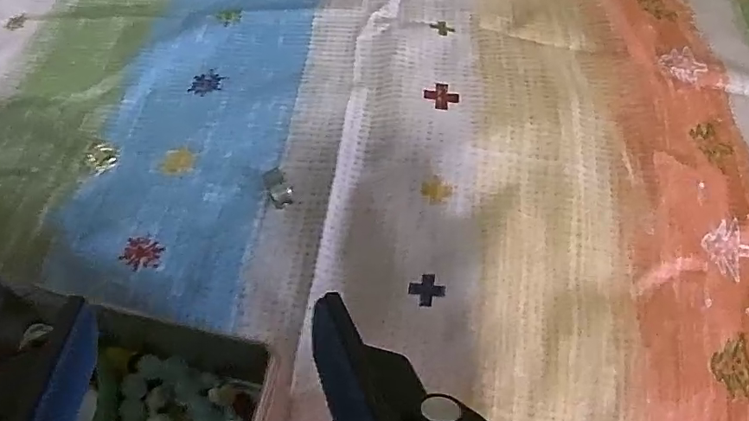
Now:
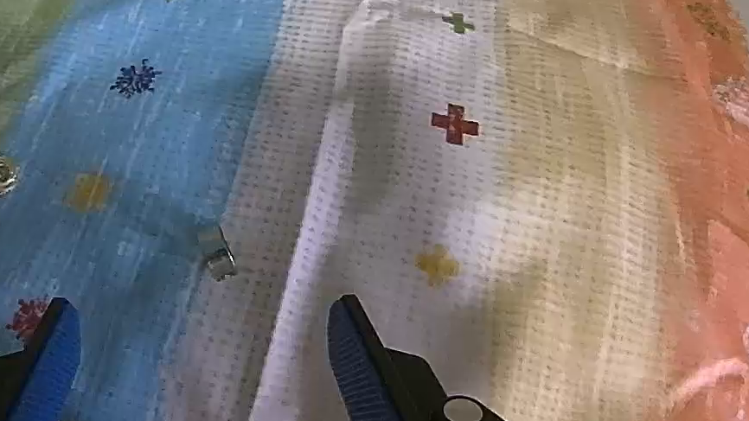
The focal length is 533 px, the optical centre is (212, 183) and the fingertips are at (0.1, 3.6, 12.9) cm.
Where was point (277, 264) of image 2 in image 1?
[321, 196]
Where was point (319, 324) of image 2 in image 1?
[354, 236]
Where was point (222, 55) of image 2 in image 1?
[271, 63]
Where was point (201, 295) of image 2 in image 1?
[268, 221]
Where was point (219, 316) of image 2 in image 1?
[281, 234]
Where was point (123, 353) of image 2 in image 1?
[212, 264]
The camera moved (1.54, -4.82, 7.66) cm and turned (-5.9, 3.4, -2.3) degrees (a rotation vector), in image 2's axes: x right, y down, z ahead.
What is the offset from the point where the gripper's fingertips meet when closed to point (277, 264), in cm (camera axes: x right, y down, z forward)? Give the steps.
Same point in image 1: (321, 196)
Lens distortion: small
Corrected for the turn = (321, 196) rotated by (5.9, -3.4, 2.3) degrees = (289, 145)
Shift in y = 145 - 264 = -119 px
Pixels from centre = 145 - 183 = -38 px
Depth = (focal length * move down - pixels from centre * move ahead) / shift = (533 * (-4.82) - (-38) * 7.66) / (-119) = (-2569.06 - (-291.08)) / (-119) = -2277.98 / (-119) = 19.1 cm
Right of the camera = (x - centre x) * depth / focal length = (277 - 212) * 19.1 / 533 = 2.3 cm
Down from the camera = (y - centre y) * depth / focal length = (264 - 183) * 19.1 / 533 = 2.9 cm
Offset = (right, down, depth) - fingertips = (2.3, 2.9, 19.1) - (0.1, 3.6, 12.9) = (2.2, -0.7, 6.2) cm
Between the fingers? no
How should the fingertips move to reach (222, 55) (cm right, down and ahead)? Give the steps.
Same point in image 1: (271, 63)
Lens distortion: small
Corrected for the turn = (271, 63) rotated by (5.9, -3.4, 2.3) degrees = (246, 6)
Shift in y = 6 - 55 = -49 px
Pixels from centre = 6 - 183 = -177 px
Depth = (focal length * move down - pixels from centre * move ahead) / shift = (533 * (-4.82) - (-177) * 7.66) / (-49) = (-2569.06 - (-1355.82)) / (-49) = -1213.24 / (-49) = 24.8 cm
Right of the camera ~ 0.5 cm
Down from the camera ~ -6.1 cm
Offset = (right, down, depth) - fingertips = (0.5, -6.1, 24.8) - (0.1, 3.6, 12.9) = (0.4, -9.7, 11.9) cm
Between the fingers? no
